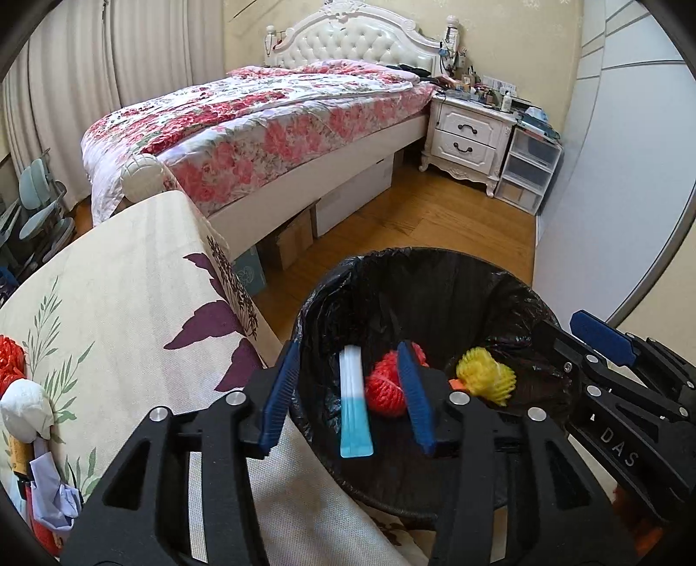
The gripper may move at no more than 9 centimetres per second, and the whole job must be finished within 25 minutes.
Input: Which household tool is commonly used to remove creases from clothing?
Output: An iron
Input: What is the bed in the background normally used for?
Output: It is normally used for sleeping or resting.
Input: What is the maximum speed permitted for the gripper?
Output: The gripper may move at no more than 9 centimetres per second.
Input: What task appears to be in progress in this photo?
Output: Small items appear to be being cleared from the table into a lined bin.
Input: Please verify whether the lens is less than 0.7 m from the black-lined bin seen at (x=417, y=270).
Output: Yep.
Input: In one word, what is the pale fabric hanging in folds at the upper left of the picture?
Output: Curtains
